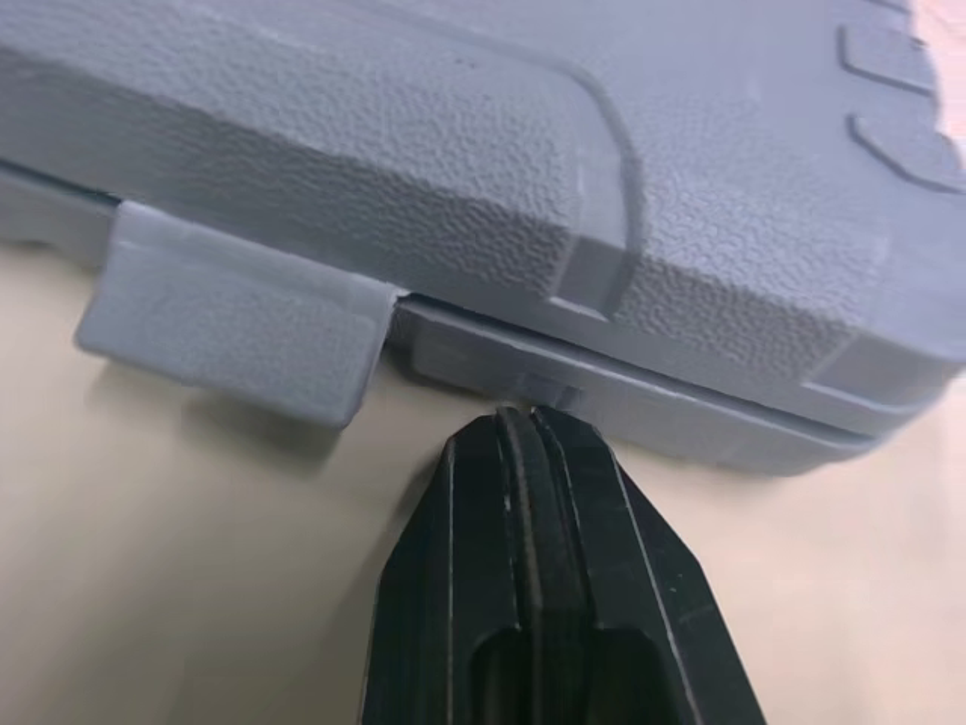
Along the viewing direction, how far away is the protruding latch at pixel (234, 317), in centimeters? 7.4 cm
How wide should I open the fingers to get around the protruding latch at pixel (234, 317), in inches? 0.7 in
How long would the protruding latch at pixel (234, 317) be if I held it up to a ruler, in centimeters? 3.4 cm
